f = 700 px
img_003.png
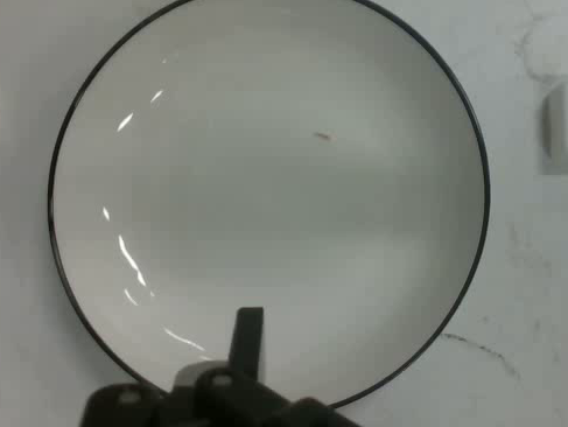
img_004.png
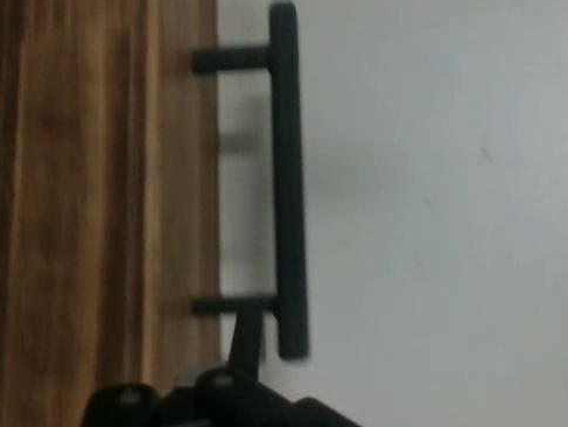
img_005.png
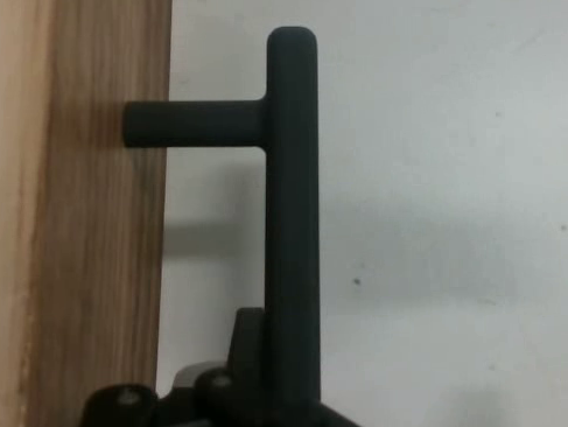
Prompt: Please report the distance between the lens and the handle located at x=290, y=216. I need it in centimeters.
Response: 16.2 cm

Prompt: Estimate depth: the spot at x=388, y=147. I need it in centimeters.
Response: 26.6 cm

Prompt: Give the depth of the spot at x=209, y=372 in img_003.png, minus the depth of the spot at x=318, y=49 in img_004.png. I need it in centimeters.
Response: -29.8 cm

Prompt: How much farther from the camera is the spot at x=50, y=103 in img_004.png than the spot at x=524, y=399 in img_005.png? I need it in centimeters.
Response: 5.2 cm

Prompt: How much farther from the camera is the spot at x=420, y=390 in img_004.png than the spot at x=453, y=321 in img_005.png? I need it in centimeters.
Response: 12.5 cm

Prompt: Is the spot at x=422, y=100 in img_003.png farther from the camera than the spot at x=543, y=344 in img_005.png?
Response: Yep

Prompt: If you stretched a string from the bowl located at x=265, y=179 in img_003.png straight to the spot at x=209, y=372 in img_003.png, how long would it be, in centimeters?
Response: 19.2 cm

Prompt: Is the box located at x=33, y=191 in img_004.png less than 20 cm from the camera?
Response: Nope

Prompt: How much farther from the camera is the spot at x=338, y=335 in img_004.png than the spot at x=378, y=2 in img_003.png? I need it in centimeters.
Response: 6.3 cm

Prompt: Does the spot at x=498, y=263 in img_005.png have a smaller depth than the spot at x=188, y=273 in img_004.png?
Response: Yep

